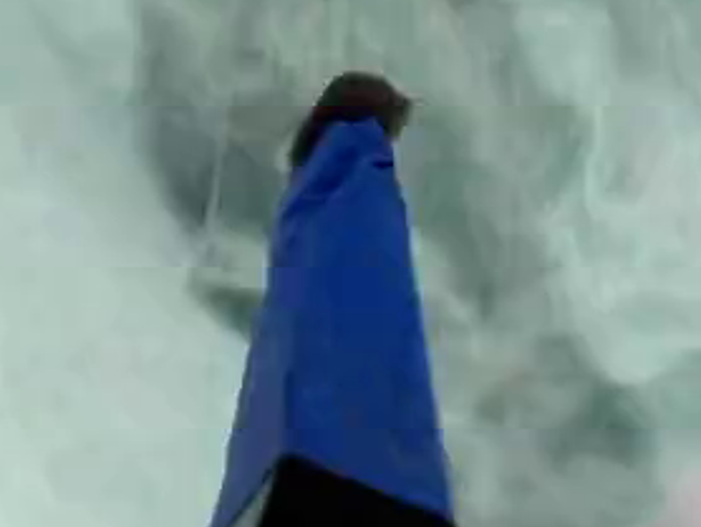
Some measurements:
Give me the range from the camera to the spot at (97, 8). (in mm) roughly 244 millimetres
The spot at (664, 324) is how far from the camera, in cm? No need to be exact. roughly 21 centimetres
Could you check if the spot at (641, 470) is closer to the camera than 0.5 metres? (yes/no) yes
